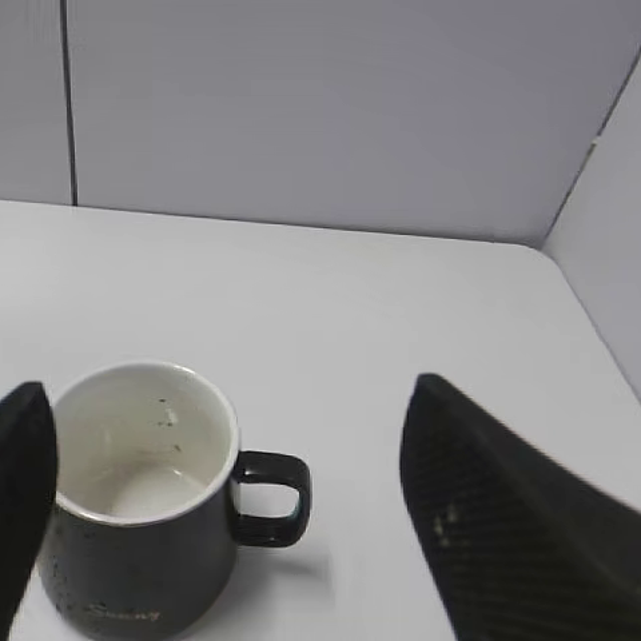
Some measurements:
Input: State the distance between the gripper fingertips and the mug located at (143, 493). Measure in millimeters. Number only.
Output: 227
